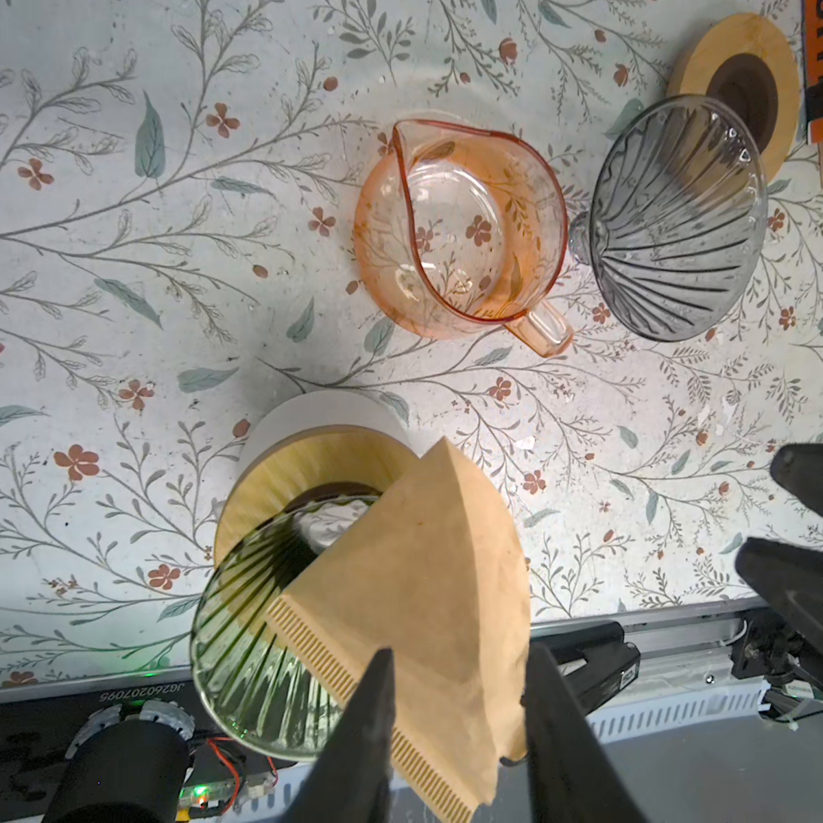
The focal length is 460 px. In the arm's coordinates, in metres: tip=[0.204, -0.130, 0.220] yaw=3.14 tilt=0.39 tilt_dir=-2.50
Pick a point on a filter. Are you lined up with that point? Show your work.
Filter: at (426, 569)
Spot straight below the gripper: (409, 570)
Gap right in the picture ~ 0.005 m
Gap up in the picture ~ 0.001 m
Picture right, in the arm's axes = (cos(yaw), sin(yaw)) = (cos(3.14), sin(3.14)) = (-1.000, 0.002)
Picture up, in the arm's axes = (-sin(yaw), cos(yaw)) = (-0.002, -1.000)
Move = gap right * picture right + gap up * picture up = 0.005 * (-1.000, 0.002) + 0.001 * (-0.002, -1.000) = (-0.005, -0.001) m
Target = tip + move = (0.204, -0.130) + (-0.005, -0.001) = (0.199, -0.131) m
Length of the move = sqrt((-0.005)**2 + (-0.001)**2) = 0.005 m
Lined up (within 0.02 m)? 0.005 < 0.02, so yes
